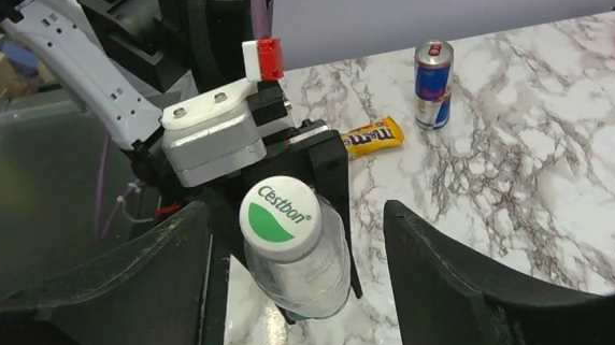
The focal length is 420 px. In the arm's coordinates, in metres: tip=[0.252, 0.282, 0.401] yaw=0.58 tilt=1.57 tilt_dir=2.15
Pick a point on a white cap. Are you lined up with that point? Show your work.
White cap: pixel (280, 216)
Spot straight below the gripper: (301, 228)
Gap right in the image: about -0.007 m
Gap up in the image: about 0.004 m
Image right, in the arm's axes = (cos(yaw), sin(yaw)) = (cos(0.58), sin(0.58)) = (0.836, 0.548)
Image up, in the arm's axes = (-sin(yaw), cos(yaw)) = (-0.548, 0.836)
Move = gap right * image right + gap up * image up = -0.007 * (0.836, 0.548) + 0.004 * (-0.548, 0.836) = (-0.008, 0.000) m
Goal = tip + move = (0.252, 0.282) + (-0.008, 0.000) = (0.244, 0.282) m
Distance to move = sqrt((-0.008)^2 + 0.000^2) = 0.008 m
Lined up (within 0.02 m)? 0.008 < 0.02, so yes
